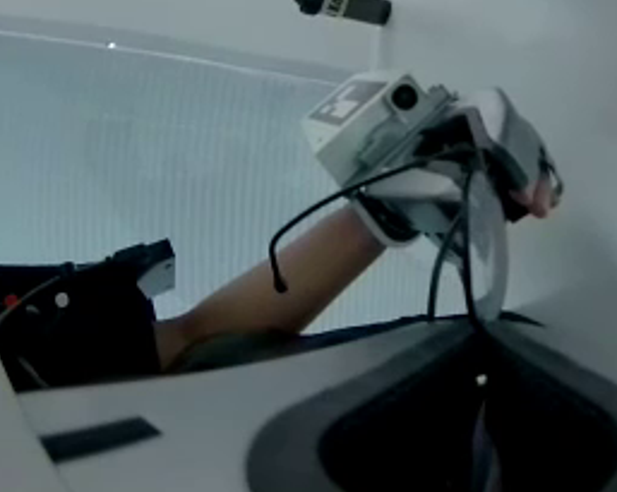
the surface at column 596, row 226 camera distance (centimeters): 23.8
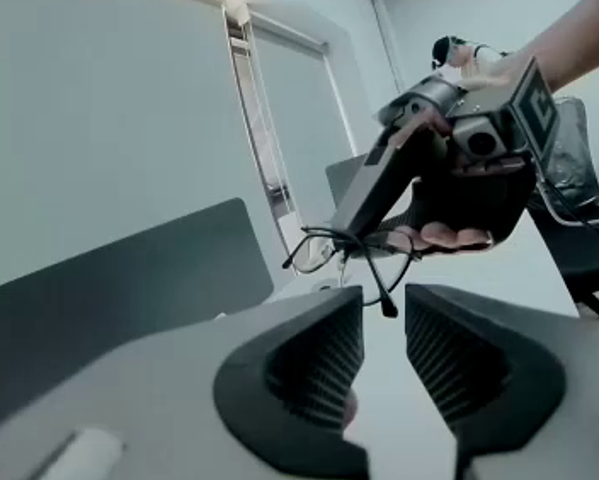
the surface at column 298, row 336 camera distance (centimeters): 8.7
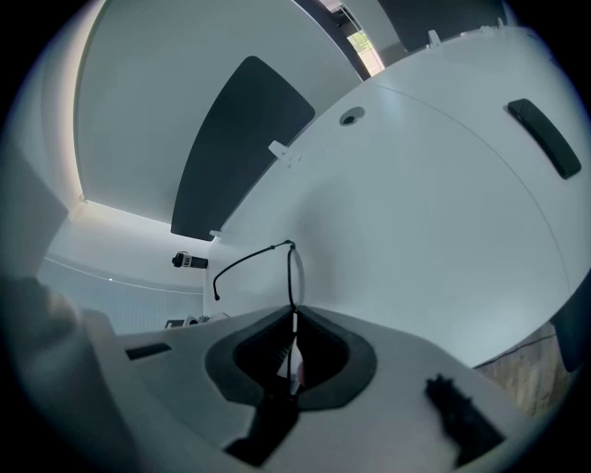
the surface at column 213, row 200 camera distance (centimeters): 50.1
